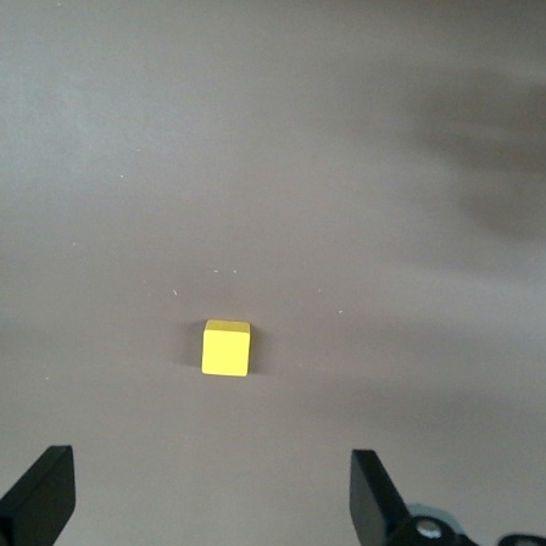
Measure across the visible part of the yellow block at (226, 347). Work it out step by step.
Real size ≈ 4.8 cm
Edges: (204, 346), (249, 349)
Size in pixels = √((249 - 204)² + (349 - 346)²) = 45 px
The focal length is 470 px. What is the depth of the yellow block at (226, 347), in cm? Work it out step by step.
Depth = focal length × real size / size in pixels = 470 × 4.8 / 45 = 50.1 cm
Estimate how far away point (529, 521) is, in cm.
58.7
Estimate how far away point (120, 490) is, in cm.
59.9
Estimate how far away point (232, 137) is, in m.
0.517
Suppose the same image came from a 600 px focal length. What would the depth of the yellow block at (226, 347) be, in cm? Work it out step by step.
Depth = focal length × real size / size in pixels = 600 × 4.8 / 45 = 64.0 cm
